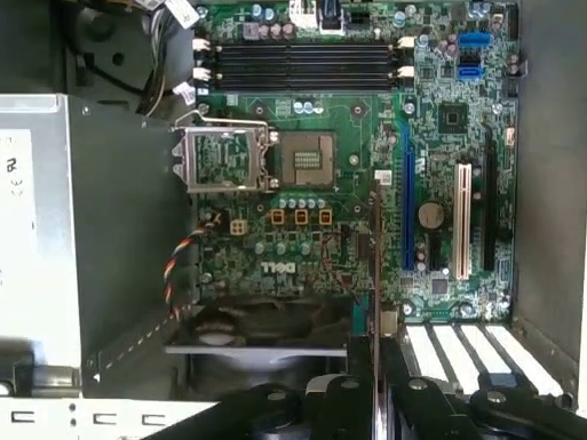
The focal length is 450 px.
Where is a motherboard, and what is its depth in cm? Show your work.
Pixel: (349, 146)
Endpoints: (182, 149), (515, 163)
Span in the image = √((515 − 182)² + (163 − 149)²) = 333 px
Physical span ≈ 24.7 cm
Depth = focal length × physical span / span in the image = 450 × 24.7 / 333 = 33.4 cm
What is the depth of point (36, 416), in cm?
20.2
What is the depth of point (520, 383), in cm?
22.6
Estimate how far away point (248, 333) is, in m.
0.23
